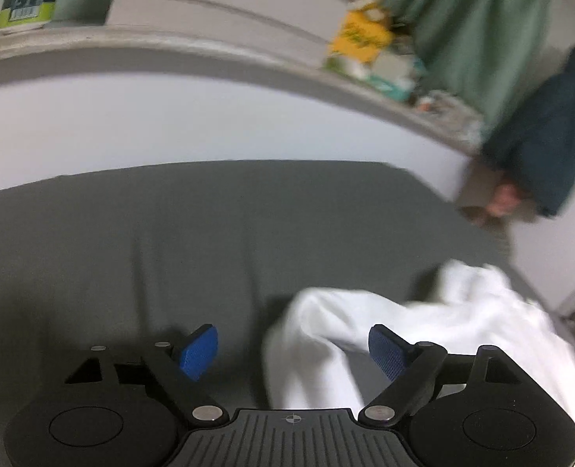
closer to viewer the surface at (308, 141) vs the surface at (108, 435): The surface at (108, 435).
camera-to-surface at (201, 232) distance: 23.5 centimeters.
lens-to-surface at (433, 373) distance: 7.0 centimeters.
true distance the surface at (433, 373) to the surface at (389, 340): 4.5 centimeters.
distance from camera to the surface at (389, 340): 11.5 centimeters.
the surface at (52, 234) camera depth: 16.9 centimeters.
